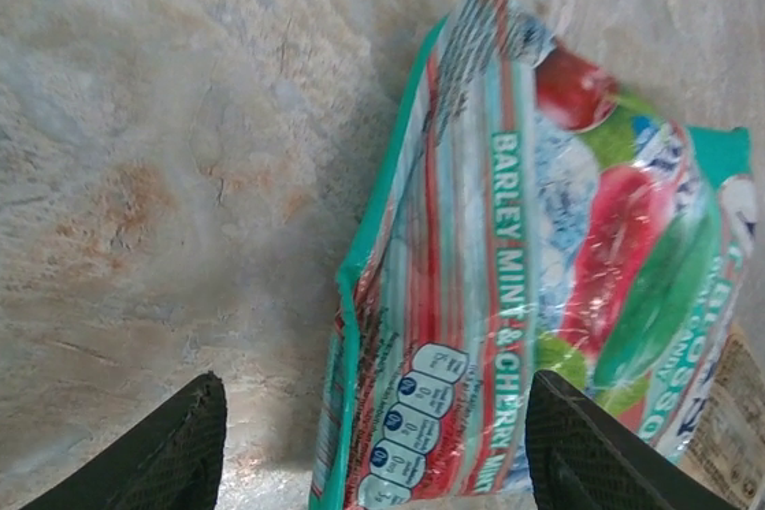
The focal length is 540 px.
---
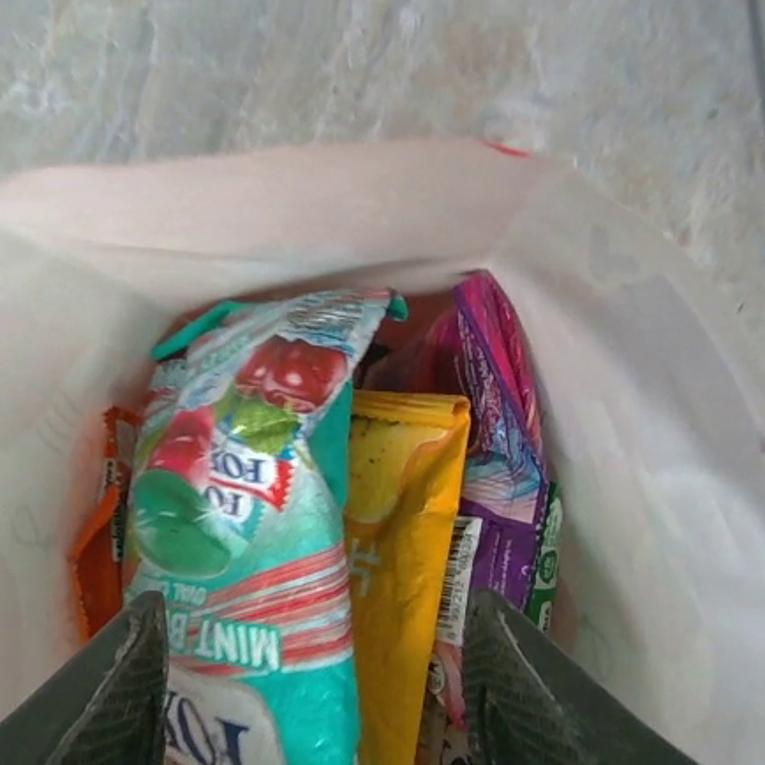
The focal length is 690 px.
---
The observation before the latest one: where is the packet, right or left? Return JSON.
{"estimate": "right"}
